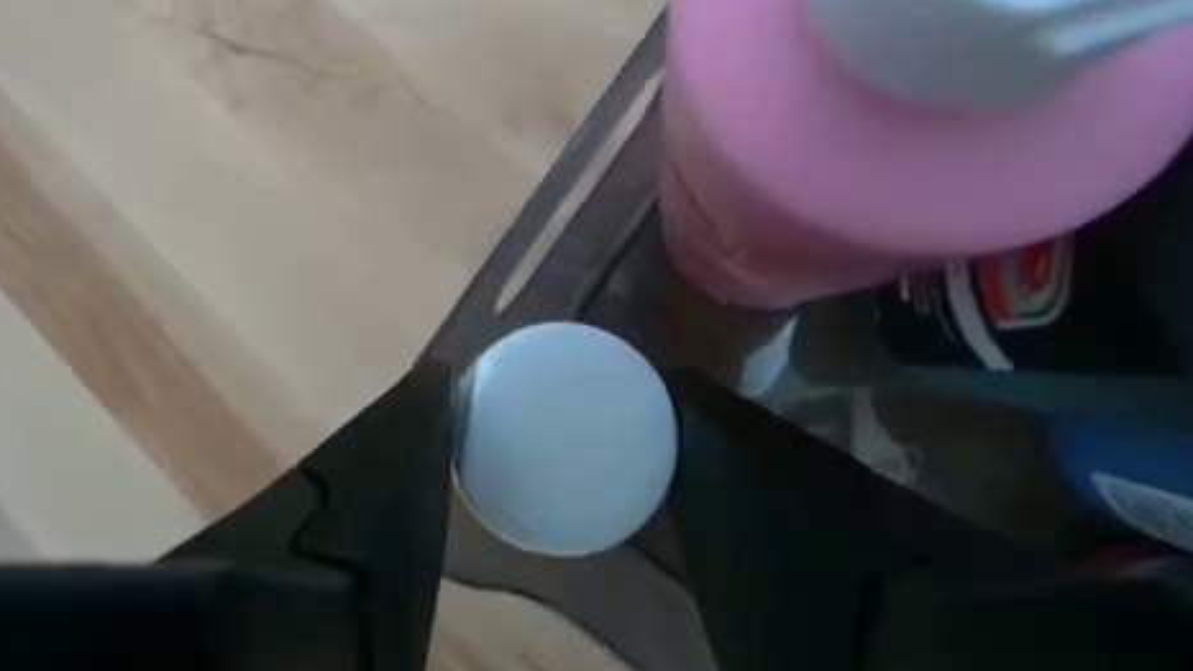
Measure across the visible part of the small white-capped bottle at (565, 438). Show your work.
Actual size ≈ 2.7 cm
Edge pixels: (565, 323), (565, 557)
Apparent size = 557 − 323 = 234 px
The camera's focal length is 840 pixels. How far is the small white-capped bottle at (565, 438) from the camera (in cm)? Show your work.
Depth = focal length × actual size / apparent size = 840 × 2.7 / 234 = 9.7 cm
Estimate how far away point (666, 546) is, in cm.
20.5
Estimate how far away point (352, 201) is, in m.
0.233
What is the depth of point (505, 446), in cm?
9.8
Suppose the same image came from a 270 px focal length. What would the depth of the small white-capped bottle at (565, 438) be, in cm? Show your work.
Depth = focal length × actual size / apparent size = 270 × 2.7 / 234 = 3.1 cm
